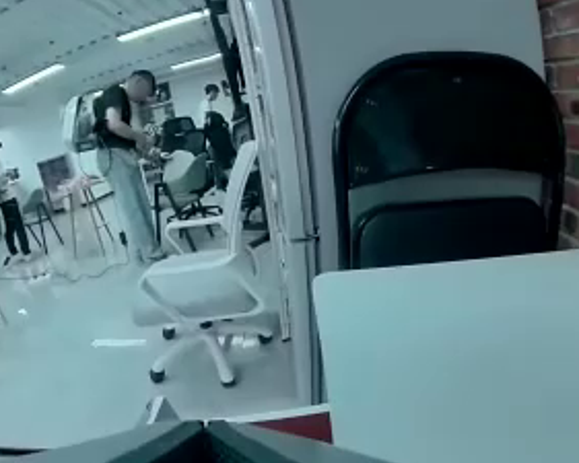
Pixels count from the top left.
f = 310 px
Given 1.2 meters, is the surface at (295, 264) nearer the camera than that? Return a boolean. true
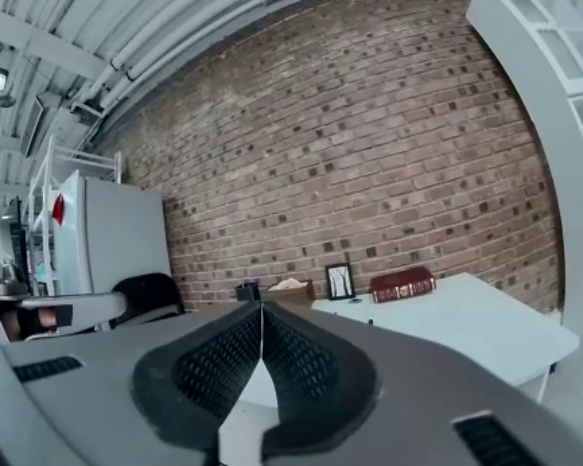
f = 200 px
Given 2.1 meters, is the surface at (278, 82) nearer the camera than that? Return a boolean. true
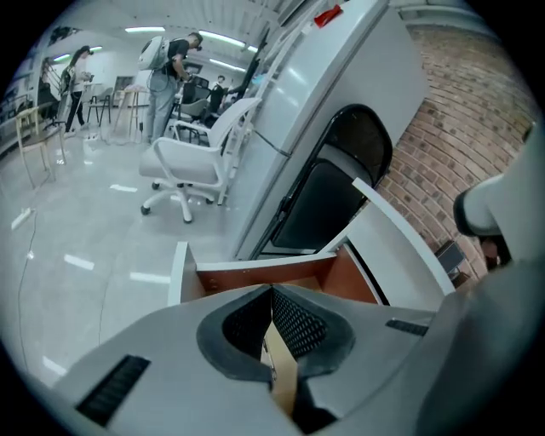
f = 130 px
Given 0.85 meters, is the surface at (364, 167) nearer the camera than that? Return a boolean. true
